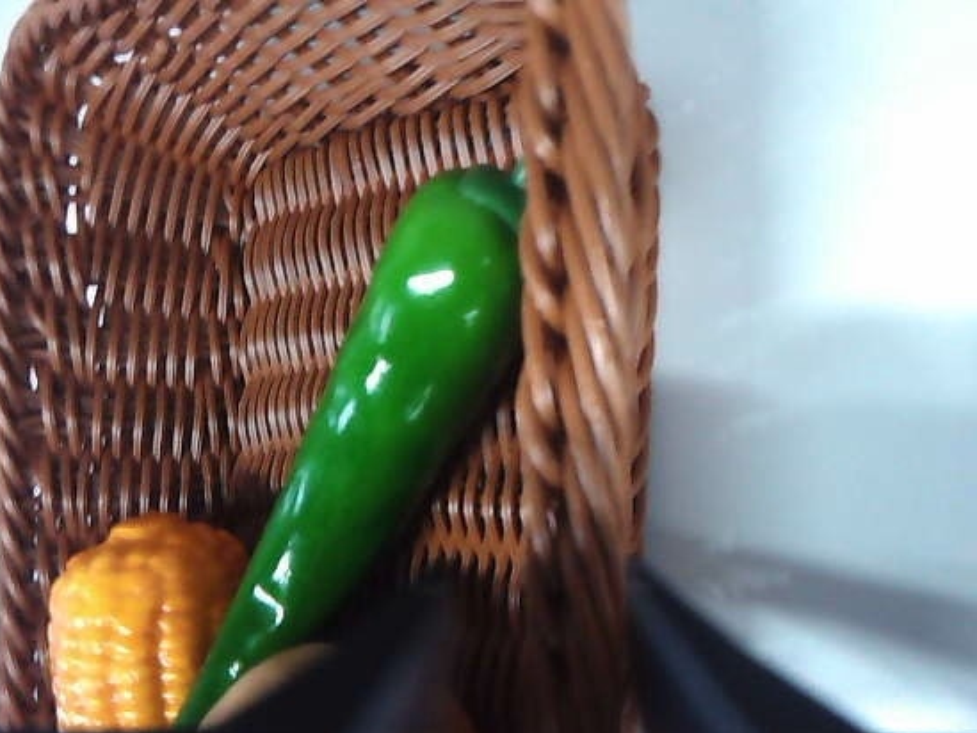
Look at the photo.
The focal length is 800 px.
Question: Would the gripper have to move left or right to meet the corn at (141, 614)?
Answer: Left.

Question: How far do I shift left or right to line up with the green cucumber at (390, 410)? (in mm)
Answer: Left: 29 mm.

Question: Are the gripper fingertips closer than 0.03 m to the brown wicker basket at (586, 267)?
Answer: No.

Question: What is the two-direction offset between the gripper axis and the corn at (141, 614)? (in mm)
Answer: Left: 95 mm; down: 41 mm.

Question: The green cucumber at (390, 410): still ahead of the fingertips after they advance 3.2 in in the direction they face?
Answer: No.

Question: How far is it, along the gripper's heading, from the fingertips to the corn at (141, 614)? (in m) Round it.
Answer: 0.05 m.

